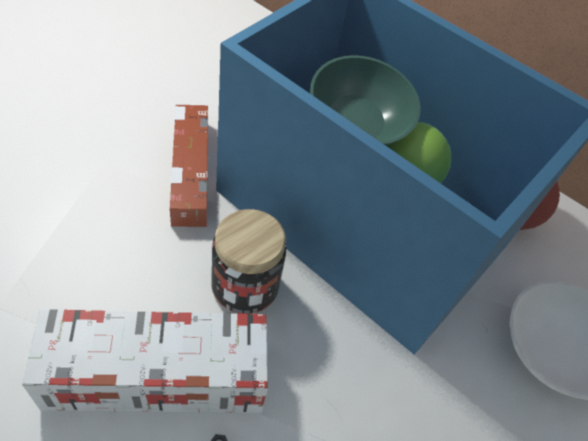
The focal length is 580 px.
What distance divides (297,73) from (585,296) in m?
0.401

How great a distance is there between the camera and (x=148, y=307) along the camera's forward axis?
611mm

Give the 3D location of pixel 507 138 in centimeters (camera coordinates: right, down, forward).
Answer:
(22.2, -8.5, 62.0)

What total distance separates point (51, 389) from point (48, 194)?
271mm

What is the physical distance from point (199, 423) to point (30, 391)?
15.5cm

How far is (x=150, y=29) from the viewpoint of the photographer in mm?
881

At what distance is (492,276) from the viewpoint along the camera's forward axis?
0.692m

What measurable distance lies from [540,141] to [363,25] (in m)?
0.228

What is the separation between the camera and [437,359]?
0.620m

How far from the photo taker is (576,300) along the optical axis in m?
0.658

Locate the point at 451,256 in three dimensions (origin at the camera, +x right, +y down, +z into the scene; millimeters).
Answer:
(130, 30, 492)

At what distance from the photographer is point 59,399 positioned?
51.2cm

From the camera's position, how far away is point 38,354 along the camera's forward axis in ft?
1.626

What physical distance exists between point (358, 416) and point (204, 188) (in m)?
0.298

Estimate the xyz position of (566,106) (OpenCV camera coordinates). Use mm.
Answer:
(253, -106, 556)

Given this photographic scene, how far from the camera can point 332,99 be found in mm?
622

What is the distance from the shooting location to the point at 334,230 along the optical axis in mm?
587
